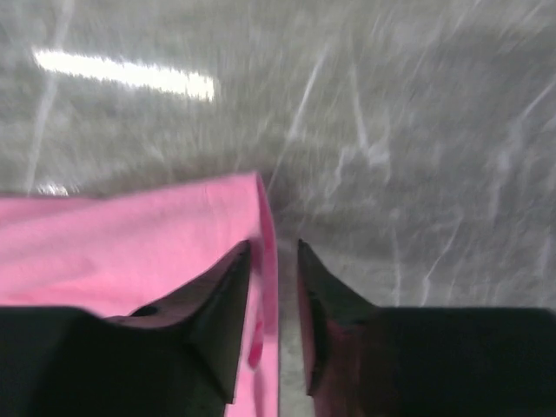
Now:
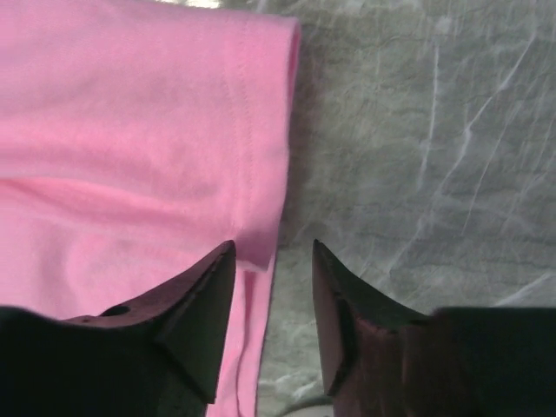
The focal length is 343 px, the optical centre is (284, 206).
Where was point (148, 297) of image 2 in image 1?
on the gripper
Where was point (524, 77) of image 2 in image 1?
[460, 243]
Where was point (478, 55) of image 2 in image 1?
[423, 231]
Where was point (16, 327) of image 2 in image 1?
on the gripper
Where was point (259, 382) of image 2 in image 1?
out of view
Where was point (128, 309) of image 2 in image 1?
on the gripper
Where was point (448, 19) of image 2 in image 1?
[397, 210]
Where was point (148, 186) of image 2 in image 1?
hidden
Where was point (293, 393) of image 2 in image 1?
out of view
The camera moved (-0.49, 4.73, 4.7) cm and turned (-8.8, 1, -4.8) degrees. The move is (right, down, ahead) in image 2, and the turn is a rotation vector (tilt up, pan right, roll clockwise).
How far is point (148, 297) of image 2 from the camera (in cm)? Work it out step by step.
Match in image 1: it moves with the camera, so can't triangulate
Depth by eye ≈ 8.6 cm
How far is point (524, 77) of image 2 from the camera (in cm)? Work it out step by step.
Match in image 1: (460, 243)
Lens distortion: small
Corrected for the turn = (460, 243) rotated by (8.8, -1, 4.8) degrees = (450, 204)
Shift in y = 204 − 77 = 127 px
Pixels from centre = 204 − 206 = -2 px
Depth = (focal length × move down − pixels from centre × move ahead) / shift = (343 × 4.73 − (-2) × 4.7) / 127 = (1622.39 − (-9.4)) / 127 = 1631.79 / 127 = 12.8 cm
